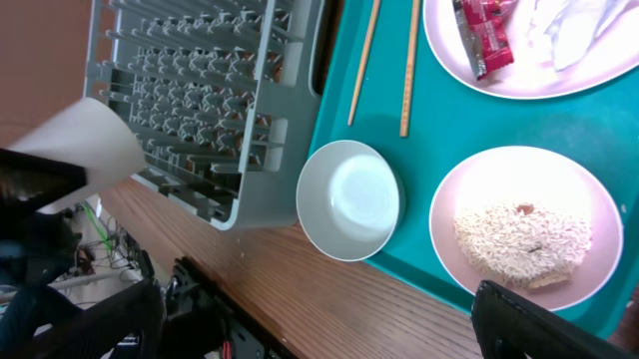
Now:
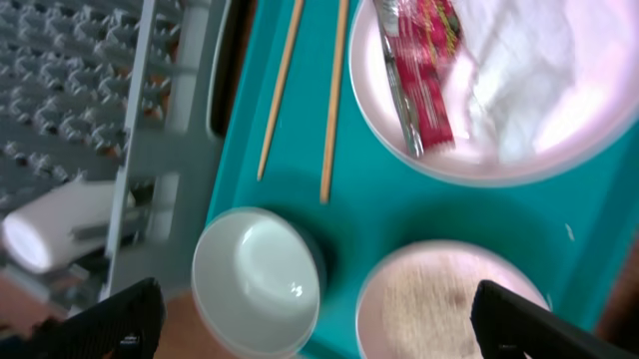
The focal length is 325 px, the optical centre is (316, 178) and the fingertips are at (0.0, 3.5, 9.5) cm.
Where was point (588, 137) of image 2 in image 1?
out of view
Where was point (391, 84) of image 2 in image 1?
[458, 24]
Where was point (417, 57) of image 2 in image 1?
[483, 1]
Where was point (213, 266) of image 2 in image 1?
[313, 191]
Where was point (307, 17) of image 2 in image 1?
out of view
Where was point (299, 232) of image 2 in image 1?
[385, 159]
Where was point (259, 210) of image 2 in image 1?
[350, 140]
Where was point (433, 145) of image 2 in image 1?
[496, 69]
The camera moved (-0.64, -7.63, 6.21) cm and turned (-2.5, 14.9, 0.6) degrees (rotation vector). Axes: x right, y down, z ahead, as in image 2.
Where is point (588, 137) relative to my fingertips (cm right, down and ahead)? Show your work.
In image 1: out of view, so can't triangulate
Estimated depth ≈ 19.4 cm
Right of the camera ≈ 16.5 cm
Down from the camera ≈ -2.5 cm
Offset = (right, down, depth) - fingertips = (16.5, -2.5, 19.4) - (0.0, 3.5, 9.5) = (16.5, -6.0, 9.9) cm
Would closing now pinch that exact spot? no
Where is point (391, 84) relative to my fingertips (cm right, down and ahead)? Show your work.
In image 1: (458, 24)
Lens distortion: small
Without the rotation = (458, 24) rotated by (2.5, -14.9, -0.6) degrees = (366, 17)
Parallax in y = 17 - 84 = -67 px
Pixels from centre = 17 - 178 = -161 px
Depth = (focal length × move down - pixels from centre × move ahead) / parallax = (325 × (-7.63) - (-161) × 6.21) / (-67) = (-2479.75 - (-999.81)) / (-67) = -1479.94 / (-67) = 22.1 cm
Right of the camera = (x - centre x) × depth / focal length = (391 - 316) × 22.1 / 325 = 5.1 cm
Down from the camera = (y - centre y) × depth / focal length = (84 - 178) × 22.1 / 325 = -6.4 cm
Offset = (right, down, depth) - fingertips = (5.1, -6.4, 22.1) - (0.0, 3.5, 9.5) = (5.1, -9.9, 12.6) cm
Would closing now pinch that exact spot? no
